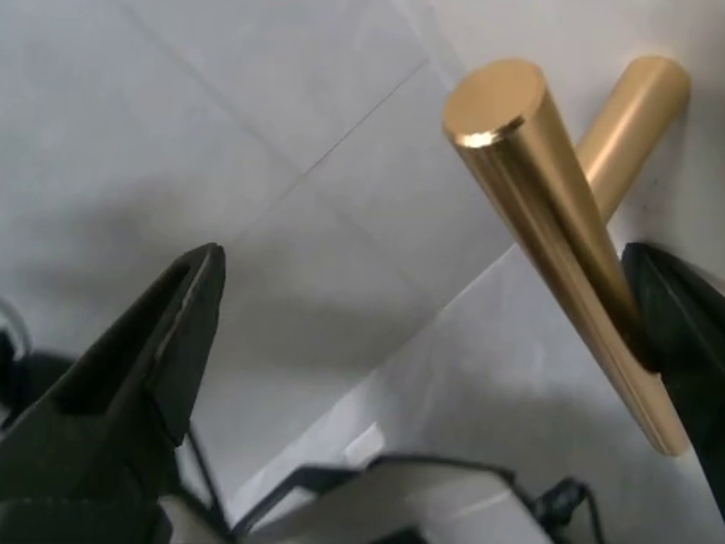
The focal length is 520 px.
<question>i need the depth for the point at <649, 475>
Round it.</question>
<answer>Somewhere near 24in.</answer>
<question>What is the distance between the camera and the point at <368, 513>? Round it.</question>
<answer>28in from the camera.</answer>
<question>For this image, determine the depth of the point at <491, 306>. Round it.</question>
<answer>Maybe 34in.</answer>
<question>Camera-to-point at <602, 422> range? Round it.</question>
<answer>27in.</answer>
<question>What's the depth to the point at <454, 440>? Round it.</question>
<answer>That's 31in.</answer>
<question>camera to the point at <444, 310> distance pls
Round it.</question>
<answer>Depth: 35in.</answer>
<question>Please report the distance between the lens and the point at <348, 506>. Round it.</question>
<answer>I'd estimate 29in.</answer>
